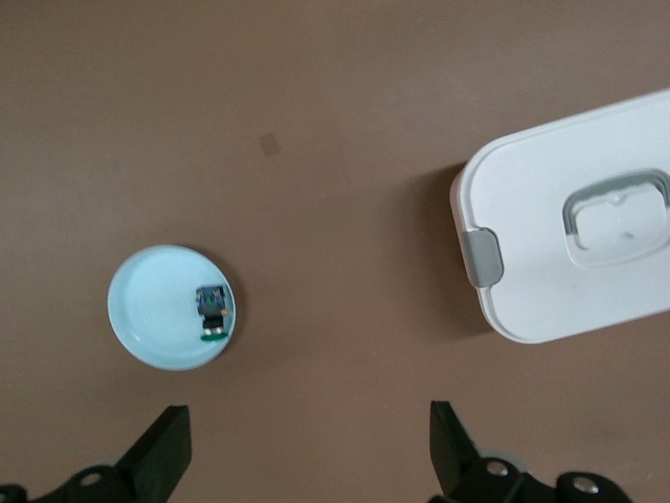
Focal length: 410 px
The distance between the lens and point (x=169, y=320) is 604 mm.
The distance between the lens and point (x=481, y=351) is 626 mm.
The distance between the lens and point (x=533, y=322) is 460 mm.
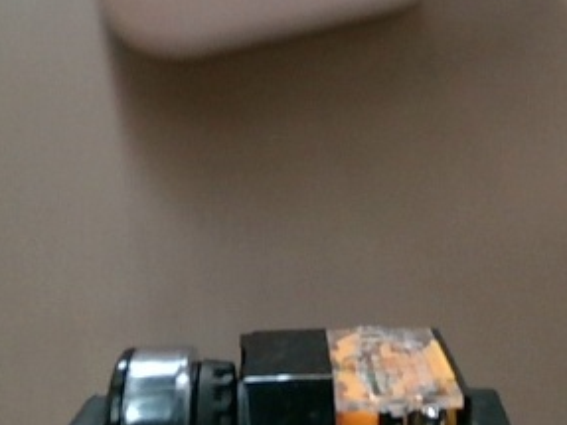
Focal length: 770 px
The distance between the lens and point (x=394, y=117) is 389 mm.
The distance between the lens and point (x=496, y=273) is 338 mm.
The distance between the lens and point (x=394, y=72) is 405 mm.
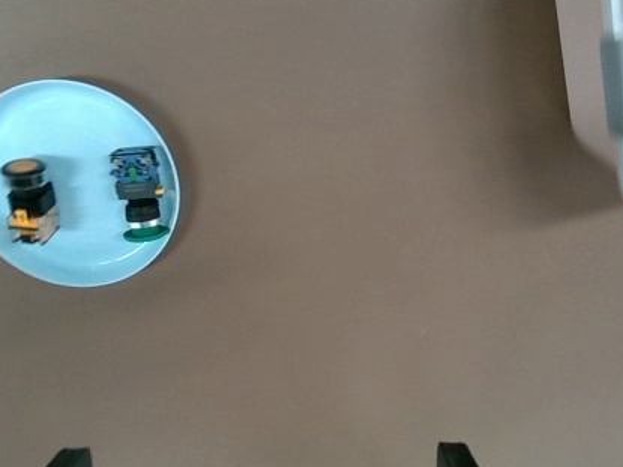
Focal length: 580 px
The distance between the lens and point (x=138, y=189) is 483 mm.
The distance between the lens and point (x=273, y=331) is 577 mm.
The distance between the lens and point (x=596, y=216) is 551 mm.
